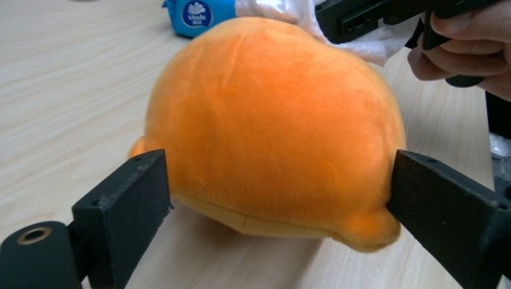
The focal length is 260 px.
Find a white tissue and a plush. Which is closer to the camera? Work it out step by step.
White tissue: pixel (375, 46), depth ≈ 13.7 cm
Plush: pixel (274, 123), depth ≈ 9.3 cm
Comparison: 9.3 < 13.7
Closer: plush
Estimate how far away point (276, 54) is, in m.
0.085
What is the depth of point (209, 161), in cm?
9.7
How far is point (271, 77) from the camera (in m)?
0.083
